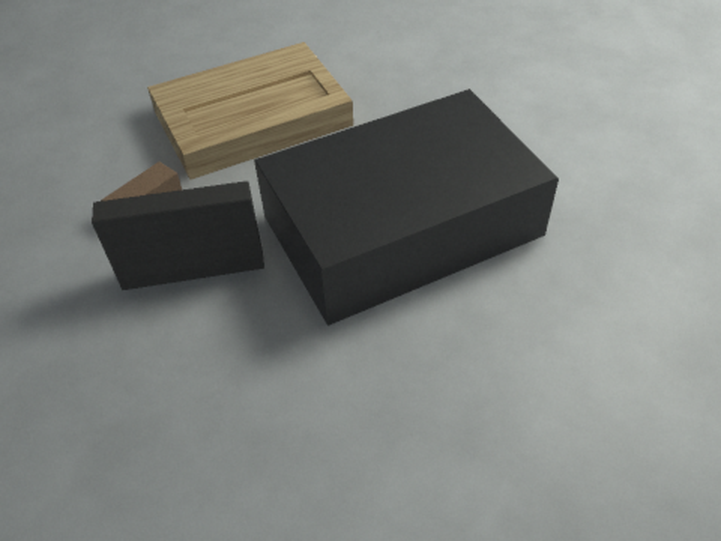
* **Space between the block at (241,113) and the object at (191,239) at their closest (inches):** 3.4 inches
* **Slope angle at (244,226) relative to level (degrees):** 90°
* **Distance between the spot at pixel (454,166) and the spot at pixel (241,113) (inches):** 7.8 inches
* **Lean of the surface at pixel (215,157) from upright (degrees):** 0°
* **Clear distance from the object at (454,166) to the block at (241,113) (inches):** 2.6 inches
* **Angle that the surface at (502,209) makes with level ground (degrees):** 89°
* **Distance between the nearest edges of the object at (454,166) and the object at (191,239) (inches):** 0.5 inches
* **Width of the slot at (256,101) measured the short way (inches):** 1.5 inches
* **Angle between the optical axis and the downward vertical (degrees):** 40°
